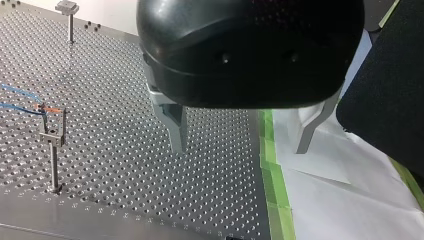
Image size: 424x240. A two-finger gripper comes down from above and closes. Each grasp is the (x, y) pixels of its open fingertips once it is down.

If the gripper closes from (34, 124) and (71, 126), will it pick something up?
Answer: Yes

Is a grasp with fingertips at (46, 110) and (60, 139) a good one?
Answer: No

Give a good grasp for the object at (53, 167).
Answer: [[32, 125], [73, 124]]

